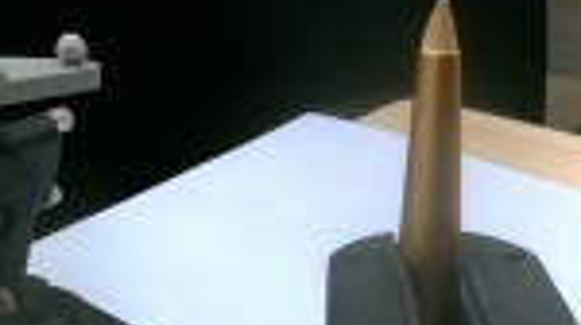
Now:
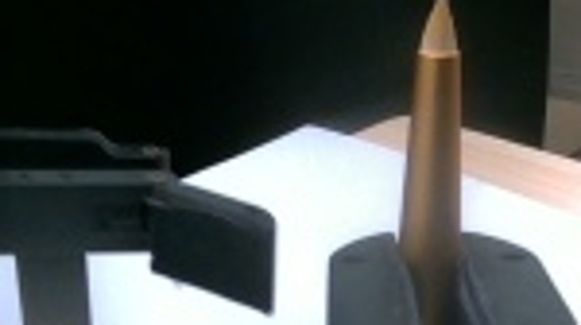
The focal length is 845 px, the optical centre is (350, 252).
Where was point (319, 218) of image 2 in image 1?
[320, 208]
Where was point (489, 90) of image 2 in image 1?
[489, 72]
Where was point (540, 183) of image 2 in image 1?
[544, 161]
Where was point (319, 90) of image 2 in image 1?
[314, 77]
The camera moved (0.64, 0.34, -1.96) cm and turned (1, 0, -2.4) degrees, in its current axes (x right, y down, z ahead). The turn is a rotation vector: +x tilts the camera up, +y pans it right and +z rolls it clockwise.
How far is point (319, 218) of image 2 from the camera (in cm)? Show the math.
Match in image 1: (320, 208)
Lens distortion: small
Corrected for the turn = (320, 208) rotated by (-1, 0, 2.4) degrees = (322, 222)
Parallax in y = 222 - 218 = 4 px, too small to triangulate
Depth by eye ≈ 54.3 cm
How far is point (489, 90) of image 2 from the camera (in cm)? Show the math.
Match in image 1: (489, 72)
Lens distortion: small
Corrected for the turn = (489, 72) rotated by (-1, 0, 2.4) degrees = (496, 93)
Parallax in x = 496 - 489 = 7 px, too small to triangulate
Depth by eye ≈ 146.1 cm
